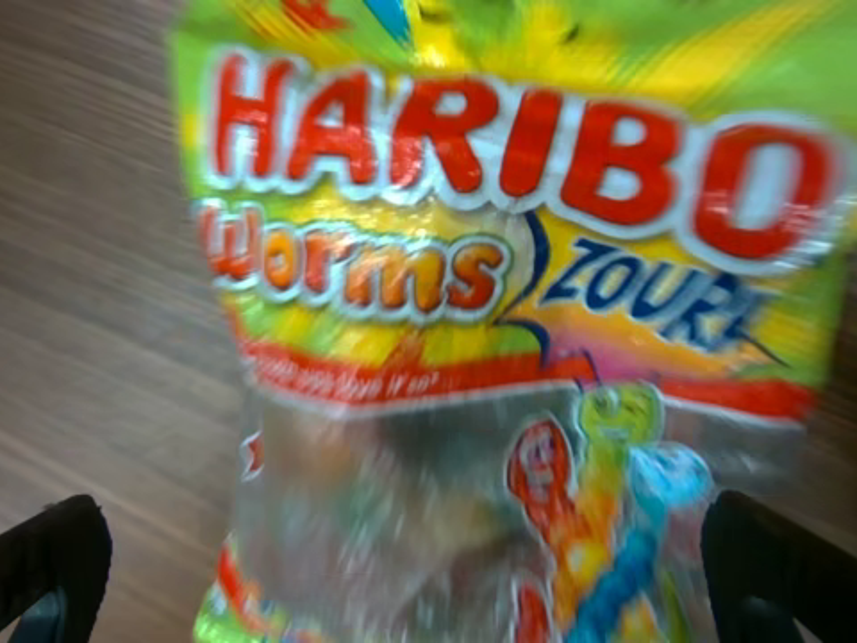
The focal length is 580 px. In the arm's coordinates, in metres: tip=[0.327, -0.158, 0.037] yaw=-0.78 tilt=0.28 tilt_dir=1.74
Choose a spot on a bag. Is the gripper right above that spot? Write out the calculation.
Bag: at (540, 195)
Spot straight below the gripper: (451, 404)
Error right in the picture ≈ 0.017 m
Error up in the picture ≈ 0.052 m
Picture right, in the arm's axes = (cos(yaw), sin(yaw)) = (cos(-0.78), sin(-0.78)) = (0.711, -0.703)
Picture up, in the arm's axes = (-sin(yaw), cos(yaw)) = (0.703, 0.711)
Move = error right × picture right + error up × picture up = 0.017 × (0.711, -0.703) + 0.052 × (0.703, 0.711) = (0.049, 0.025) m
New position = tip + move = (0.327, -0.158) + (0.049, 0.025) = (0.376, -0.133) m
Distance to move = √(0.049² + 0.025²) = 0.055 m
Lined up (within 0.02 m)? 0.055 ≥ 0.02, so no
